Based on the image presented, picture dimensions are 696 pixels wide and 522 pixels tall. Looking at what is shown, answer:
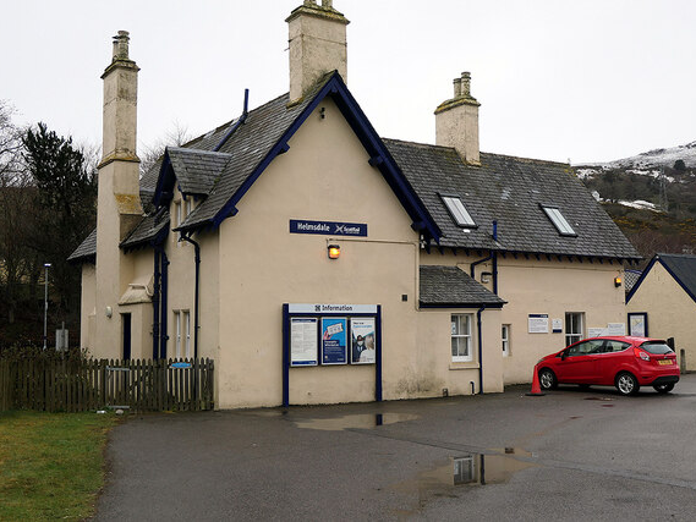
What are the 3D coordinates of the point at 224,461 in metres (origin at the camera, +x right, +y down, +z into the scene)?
(-1.82, 2.95, 11.12)

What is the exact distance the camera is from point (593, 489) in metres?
9.06

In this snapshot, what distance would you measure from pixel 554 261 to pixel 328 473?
714 inches

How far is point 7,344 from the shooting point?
4636cm

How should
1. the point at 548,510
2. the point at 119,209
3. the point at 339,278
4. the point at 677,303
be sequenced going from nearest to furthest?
the point at 548,510, the point at 339,278, the point at 119,209, the point at 677,303

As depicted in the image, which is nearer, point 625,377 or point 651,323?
point 625,377

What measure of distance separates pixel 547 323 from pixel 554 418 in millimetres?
10821

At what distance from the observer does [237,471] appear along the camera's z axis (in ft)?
34.0

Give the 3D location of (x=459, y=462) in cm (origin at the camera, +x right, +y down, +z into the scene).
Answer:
(160, 289, 1083)

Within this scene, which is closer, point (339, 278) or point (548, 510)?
point (548, 510)

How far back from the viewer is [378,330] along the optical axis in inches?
776

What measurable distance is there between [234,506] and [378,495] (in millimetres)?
1687

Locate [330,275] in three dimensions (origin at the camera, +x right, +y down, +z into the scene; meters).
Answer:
(-0.44, 0.37, 19.30)

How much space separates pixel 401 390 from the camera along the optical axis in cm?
2014

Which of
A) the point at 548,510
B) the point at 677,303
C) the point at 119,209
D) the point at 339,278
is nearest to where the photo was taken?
the point at 548,510

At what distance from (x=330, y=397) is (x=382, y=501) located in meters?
10.5

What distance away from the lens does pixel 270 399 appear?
1822 centimetres

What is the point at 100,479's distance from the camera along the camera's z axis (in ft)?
32.3

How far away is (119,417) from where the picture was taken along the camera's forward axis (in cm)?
1610

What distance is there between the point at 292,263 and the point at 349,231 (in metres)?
1.89

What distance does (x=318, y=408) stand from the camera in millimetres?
18032

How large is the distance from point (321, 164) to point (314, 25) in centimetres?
391

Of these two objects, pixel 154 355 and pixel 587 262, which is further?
pixel 587 262
